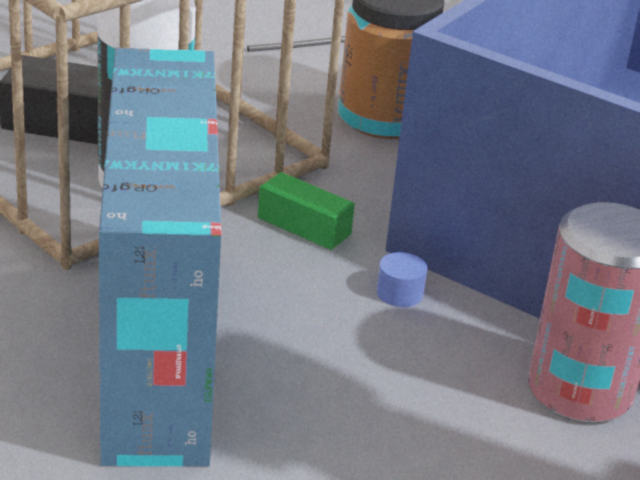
The object referred to as the box at (159, 260) is roughly 10.1 inches long.
The true length of the block at (306, 210), not its pixel size, is 2.8 inches.
A grasp on the block at (306, 210) requires a jaw opening of about 1.4 inches.
Of the can at (591, 316) and the block at (306, 210), the one in front from the camera's view is the can.
The width across the box at (159, 260) works out to 2.4 inches.
Out of the box at (159, 260) and the jar at (379, 62), closest to the camera is the box.
